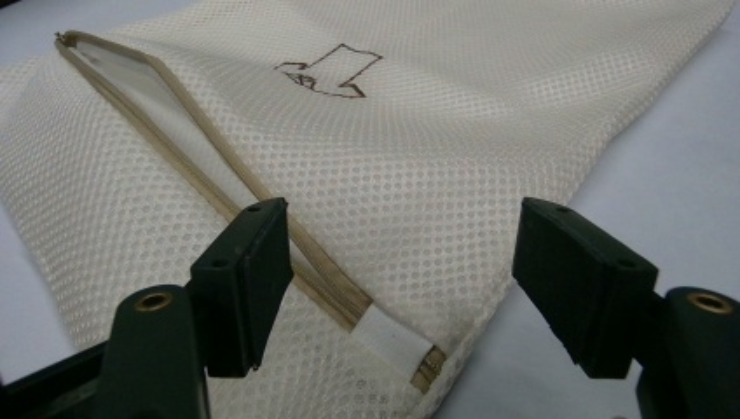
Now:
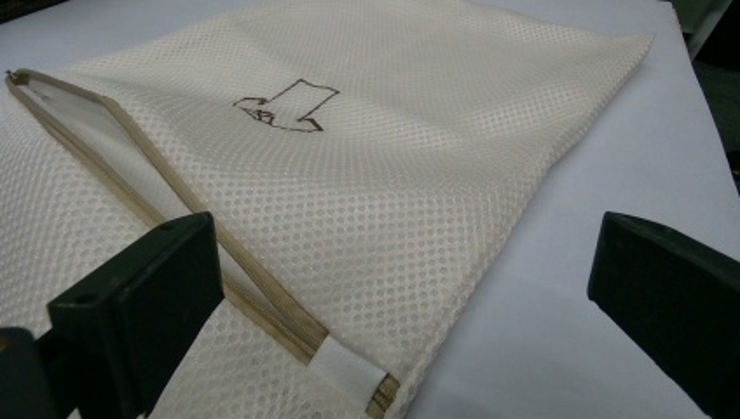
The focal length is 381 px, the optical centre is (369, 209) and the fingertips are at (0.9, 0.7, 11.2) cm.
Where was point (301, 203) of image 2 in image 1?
[346, 168]
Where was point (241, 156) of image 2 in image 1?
[285, 119]
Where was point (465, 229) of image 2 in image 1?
[517, 201]
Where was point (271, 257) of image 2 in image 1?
[315, 222]
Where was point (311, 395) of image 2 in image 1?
[355, 362]
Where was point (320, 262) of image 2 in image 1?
[365, 229]
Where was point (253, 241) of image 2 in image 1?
[297, 206]
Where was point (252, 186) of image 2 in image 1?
[297, 150]
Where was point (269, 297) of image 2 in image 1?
[313, 263]
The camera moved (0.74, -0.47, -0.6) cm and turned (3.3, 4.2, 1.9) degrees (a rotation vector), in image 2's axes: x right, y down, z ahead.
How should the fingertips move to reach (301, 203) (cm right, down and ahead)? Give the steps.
Match in image 1: (346, 168)
Lens distortion: small
Without the rotation = (346, 168) rotated by (-3.3, -4.2, -1.9) degrees = (317, 191)
Shift in x = 317 - 301 = 16 px
Pixels from centre = 317 - 369 = -52 px
Depth = (focal length · move right - pixels from centre · move ahead) / shift = (381 · 0.74 - (-52) · (-0.6)) / 16 = (281.94 - 31.2) / 16 = 250.74 / 16 = 15.7 cm
Right of the camera = (x - centre x) · depth / focal length = (301 - 369) · 15.7 / 381 = -2.8 cm
Down from the camera = (y - centre y) · depth / focal length = (203 - 209) · 15.7 / 381 = -0.2 cm
From the fingertips = (right, down, depth) - fingertips = (-2.8, -0.2, 15.7) - (0.9, 0.7, 11.2) = (-3.7, -0.9, 4.5) cm
Between the fingers? no
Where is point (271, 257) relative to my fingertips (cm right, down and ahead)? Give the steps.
Match in image 1: (315, 222)
Lens distortion: small
Without the rotation = (315, 222) rotated by (-3.3, -4.2, -1.9) degrees = (287, 247)
Shift in x = 287 - 271 = 16 px
Pixels from centre = 287 - 369 = -82 px
Depth = (focal length · move right - pixels from centre · move ahead) / shift = (381 · 0.74 - (-82) · (-0.6)) / 16 = (281.94 - 49.2) / 16 = 232.74 / 16 = 14.5 cm
Right of the camera = (x - centre x) · depth / focal length = (271 - 369) · 14.5 / 381 = -3.7 cm
Down from the camera = (y - centre y) · depth / focal length = (257 - 209) · 14.5 / 381 = 1.8 cm
From the fingertips = (right, down, depth) - fingertips = (-3.7, 1.8, 14.5) - (0.9, 0.7, 11.2) = (-4.6, 1.1, 3.3) cm
Between the fingers? no
